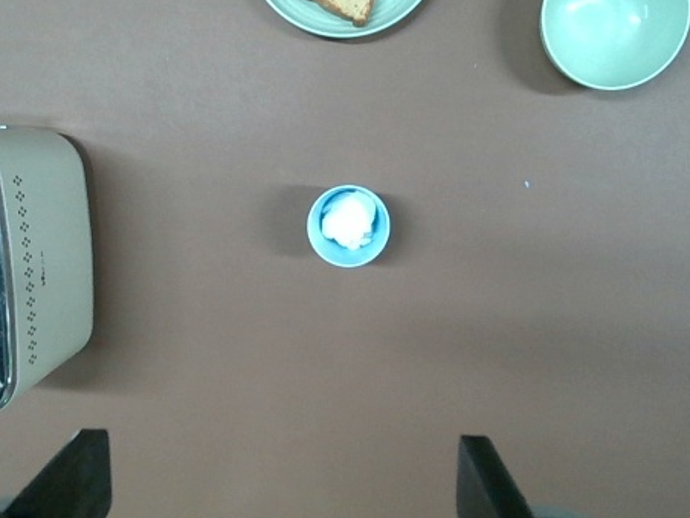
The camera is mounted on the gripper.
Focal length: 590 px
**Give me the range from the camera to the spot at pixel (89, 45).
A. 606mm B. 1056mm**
A

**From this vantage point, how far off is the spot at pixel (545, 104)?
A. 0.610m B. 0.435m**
A

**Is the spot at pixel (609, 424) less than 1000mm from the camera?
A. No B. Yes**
B

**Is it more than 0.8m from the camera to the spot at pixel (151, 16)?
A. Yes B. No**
B

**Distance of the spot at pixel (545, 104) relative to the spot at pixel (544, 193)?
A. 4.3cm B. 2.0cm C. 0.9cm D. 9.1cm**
D

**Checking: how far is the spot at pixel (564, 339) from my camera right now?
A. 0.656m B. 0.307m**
A

